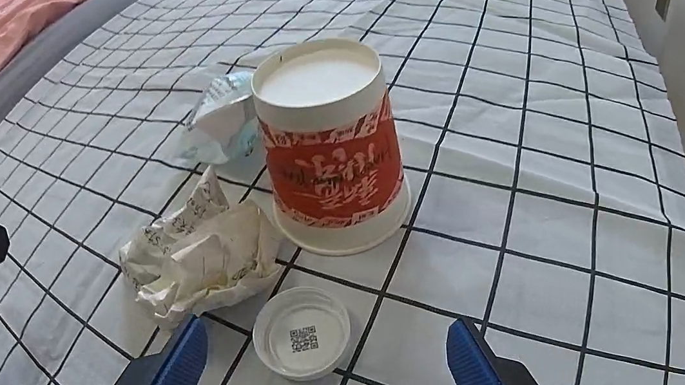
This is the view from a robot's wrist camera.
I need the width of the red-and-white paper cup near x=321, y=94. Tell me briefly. Approximately 2.2in.
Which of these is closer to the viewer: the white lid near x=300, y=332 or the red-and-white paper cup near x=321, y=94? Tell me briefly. Going with the red-and-white paper cup.
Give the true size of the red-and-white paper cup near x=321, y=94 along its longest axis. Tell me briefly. 3.9in end to end.
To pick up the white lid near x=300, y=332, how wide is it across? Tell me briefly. Just about 1.6in.
